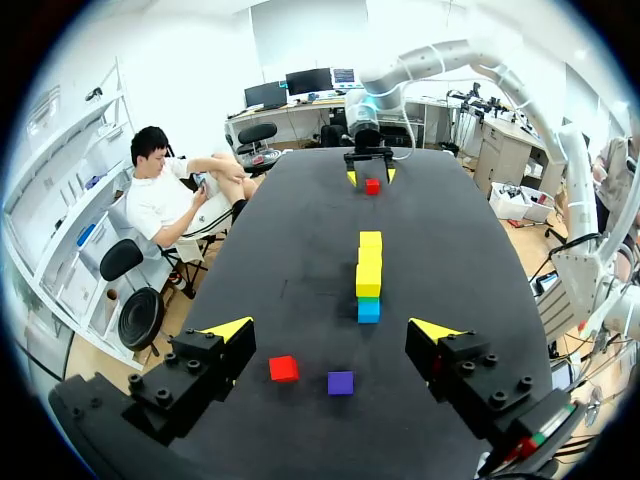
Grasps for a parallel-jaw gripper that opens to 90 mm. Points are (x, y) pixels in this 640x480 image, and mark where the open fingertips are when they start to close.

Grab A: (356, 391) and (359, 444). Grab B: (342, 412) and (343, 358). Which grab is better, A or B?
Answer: B

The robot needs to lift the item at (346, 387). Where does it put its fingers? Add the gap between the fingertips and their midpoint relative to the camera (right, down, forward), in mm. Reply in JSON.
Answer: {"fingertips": [[322, 385], [360, 384]], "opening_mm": 50, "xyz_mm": [15, 183, 231]}

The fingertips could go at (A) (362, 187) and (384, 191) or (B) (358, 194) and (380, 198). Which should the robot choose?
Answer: A

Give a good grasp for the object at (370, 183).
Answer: [[359, 190], [385, 191]]

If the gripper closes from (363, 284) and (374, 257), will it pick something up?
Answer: No

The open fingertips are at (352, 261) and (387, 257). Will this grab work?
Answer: Yes

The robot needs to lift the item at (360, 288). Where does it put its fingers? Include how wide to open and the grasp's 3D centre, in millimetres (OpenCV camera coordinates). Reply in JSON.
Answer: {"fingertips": [[351, 269], [386, 271]], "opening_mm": 51, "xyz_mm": [56, 36, 293]}

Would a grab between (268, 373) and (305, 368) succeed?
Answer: Yes

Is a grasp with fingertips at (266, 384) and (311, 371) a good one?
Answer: Yes

